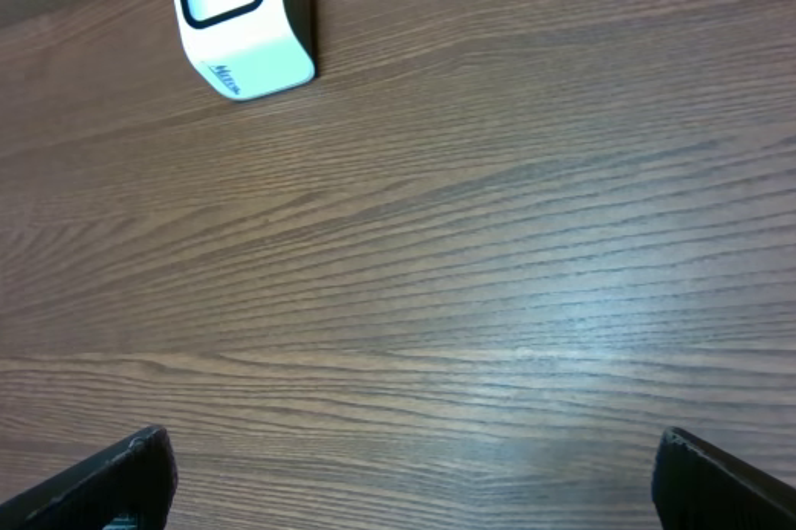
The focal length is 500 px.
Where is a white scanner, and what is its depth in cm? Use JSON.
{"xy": [248, 37], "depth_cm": 35.3}
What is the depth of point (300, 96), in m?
0.40
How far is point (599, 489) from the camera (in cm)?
27.3
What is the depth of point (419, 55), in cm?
36.9
